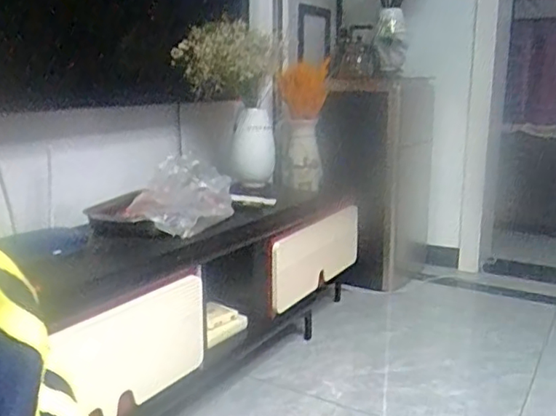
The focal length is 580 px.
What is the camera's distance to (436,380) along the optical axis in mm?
1611

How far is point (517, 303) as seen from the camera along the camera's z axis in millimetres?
2149

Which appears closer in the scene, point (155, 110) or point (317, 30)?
point (155, 110)

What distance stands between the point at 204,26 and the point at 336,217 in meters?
0.674

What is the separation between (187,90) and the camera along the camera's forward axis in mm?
1595

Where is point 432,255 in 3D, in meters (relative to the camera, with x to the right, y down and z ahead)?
(0.726, 0.224, 2.741)

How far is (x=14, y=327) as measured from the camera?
0.210 meters

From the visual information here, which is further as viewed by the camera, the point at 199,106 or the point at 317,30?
the point at 317,30

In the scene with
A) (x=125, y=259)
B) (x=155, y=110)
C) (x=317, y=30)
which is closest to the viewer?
(x=125, y=259)

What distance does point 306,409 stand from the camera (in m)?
1.471

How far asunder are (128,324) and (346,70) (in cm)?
136.2

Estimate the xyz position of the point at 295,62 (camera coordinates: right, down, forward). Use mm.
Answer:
(53, -450, 1811)

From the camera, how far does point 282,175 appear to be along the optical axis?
1.907 meters

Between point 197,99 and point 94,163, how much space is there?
0.333 meters

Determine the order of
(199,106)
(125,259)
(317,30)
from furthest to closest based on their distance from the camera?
(317,30) → (199,106) → (125,259)

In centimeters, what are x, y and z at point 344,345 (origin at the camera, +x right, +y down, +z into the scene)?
(20.8, 43.2, 182.7)

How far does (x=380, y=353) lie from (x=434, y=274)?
0.817 meters

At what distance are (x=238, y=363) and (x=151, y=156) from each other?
0.622 m

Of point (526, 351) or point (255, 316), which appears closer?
point (255, 316)

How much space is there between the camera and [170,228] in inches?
50.05

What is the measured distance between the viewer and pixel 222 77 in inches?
60.16

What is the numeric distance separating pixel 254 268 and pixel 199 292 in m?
0.264

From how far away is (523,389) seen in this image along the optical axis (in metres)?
1.565
